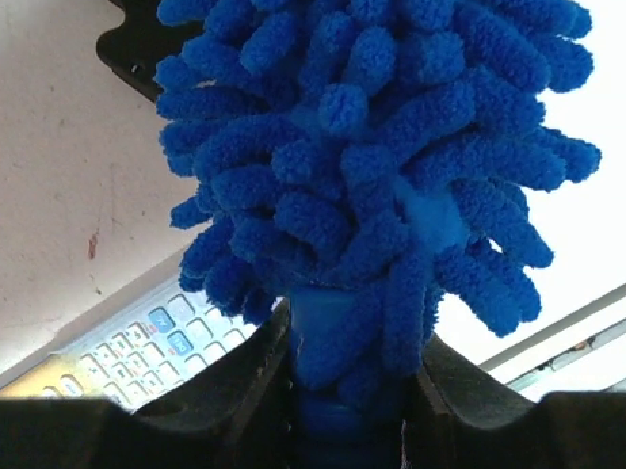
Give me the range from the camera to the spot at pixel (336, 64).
Somewhere near 9.0 centimetres.
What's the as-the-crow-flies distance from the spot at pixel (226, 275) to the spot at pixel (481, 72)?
They're about 6.2 centimetres apart.
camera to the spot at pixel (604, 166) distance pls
Estimated at 23.2 centimetres.
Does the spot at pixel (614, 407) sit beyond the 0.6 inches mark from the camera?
Yes
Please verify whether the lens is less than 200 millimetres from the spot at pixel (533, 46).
Yes
